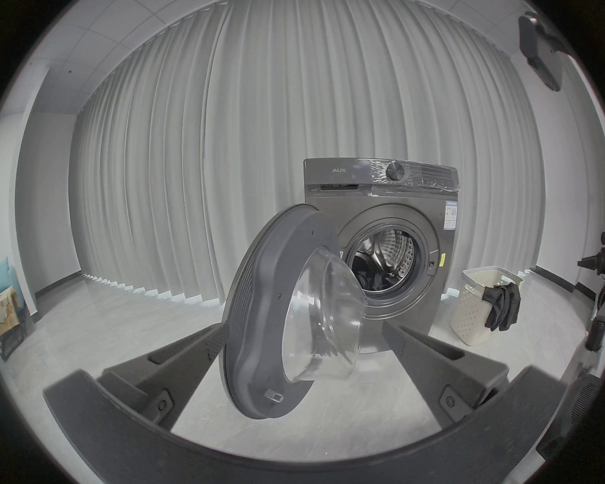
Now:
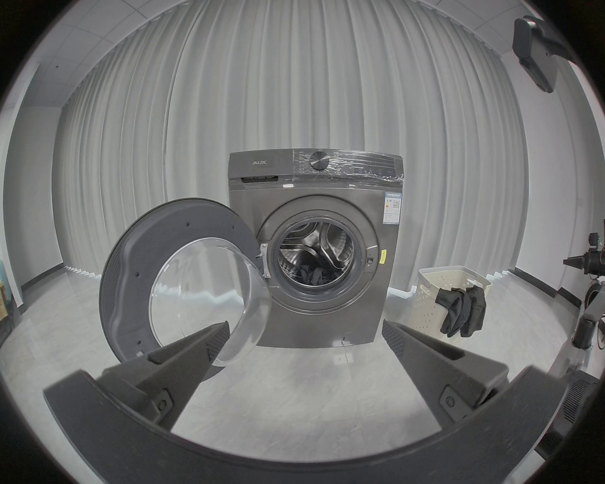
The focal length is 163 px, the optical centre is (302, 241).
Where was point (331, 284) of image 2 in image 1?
[393, 288]
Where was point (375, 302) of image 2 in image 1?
[432, 303]
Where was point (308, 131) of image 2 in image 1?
[352, 138]
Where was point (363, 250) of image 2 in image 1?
[427, 255]
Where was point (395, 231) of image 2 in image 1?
[452, 236]
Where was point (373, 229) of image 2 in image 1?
[436, 235]
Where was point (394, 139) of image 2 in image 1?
[432, 147]
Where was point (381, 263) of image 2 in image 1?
[440, 266]
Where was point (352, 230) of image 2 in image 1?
[419, 236]
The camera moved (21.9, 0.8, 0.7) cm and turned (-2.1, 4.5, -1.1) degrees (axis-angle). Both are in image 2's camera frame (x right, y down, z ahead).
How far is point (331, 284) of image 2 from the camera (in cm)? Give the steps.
Match in image 1: (393, 288)
Lens distortion: too large to triangulate
Estimated depth: about 67.9 cm
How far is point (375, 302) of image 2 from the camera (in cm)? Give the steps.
Match in image 1: (432, 303)
Lens distortion: too large to triangulate
Estimated depth: about 62.8 cm
